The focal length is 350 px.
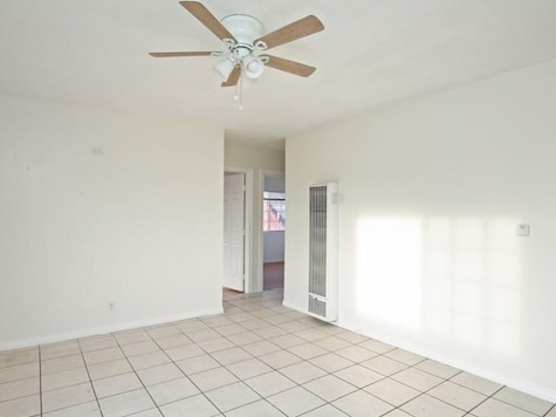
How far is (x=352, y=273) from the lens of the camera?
13.2ft

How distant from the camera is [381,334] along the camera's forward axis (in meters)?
3.67

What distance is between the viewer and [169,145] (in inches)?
173

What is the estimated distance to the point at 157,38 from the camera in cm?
232

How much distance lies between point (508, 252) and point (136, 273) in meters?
3.84

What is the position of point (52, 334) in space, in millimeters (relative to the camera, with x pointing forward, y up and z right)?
(3673, -1321, -2362)

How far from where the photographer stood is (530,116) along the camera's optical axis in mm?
2582

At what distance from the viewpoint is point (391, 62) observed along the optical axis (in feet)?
8.58

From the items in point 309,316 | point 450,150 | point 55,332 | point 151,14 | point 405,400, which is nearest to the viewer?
point 151,14

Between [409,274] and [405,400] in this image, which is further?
[409,274]

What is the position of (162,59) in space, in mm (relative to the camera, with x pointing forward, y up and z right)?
(2650, 1120, -868)

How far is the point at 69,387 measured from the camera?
8.92 ft

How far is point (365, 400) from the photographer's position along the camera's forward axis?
2479 millimetres

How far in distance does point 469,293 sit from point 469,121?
149 cm

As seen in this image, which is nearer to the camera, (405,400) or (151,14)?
(151,14)

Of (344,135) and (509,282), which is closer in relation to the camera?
(509,282)

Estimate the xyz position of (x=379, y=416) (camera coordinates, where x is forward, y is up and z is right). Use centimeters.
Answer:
(227, -140, 69)

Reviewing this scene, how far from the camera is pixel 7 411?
2399mm

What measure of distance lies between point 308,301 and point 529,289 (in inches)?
100

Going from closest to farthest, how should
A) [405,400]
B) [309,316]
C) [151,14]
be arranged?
[151,14] < [405,400] < [309,316]

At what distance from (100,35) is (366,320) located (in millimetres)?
3562

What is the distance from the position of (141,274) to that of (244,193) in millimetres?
2274

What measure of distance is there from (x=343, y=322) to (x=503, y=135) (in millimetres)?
2619
